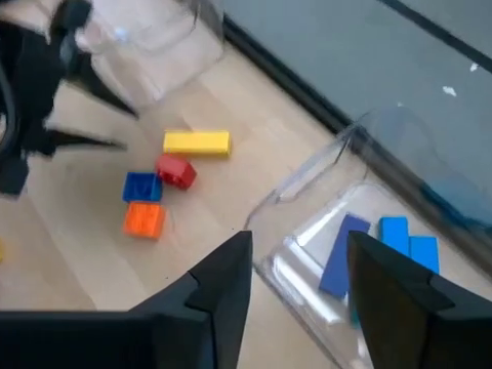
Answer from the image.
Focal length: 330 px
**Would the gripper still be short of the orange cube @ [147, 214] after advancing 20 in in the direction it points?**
no

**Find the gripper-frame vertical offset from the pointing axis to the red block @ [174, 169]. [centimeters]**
down 4.7

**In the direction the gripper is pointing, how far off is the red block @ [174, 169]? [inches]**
8.9

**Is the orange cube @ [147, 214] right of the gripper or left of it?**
left

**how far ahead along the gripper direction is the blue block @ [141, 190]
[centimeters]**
22.1

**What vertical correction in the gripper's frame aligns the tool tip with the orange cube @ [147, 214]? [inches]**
down 3.4

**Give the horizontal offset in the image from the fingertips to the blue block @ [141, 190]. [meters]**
left 0.141

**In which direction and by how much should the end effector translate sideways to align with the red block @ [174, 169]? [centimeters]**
left 10.6

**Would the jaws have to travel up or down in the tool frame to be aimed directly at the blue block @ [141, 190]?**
down

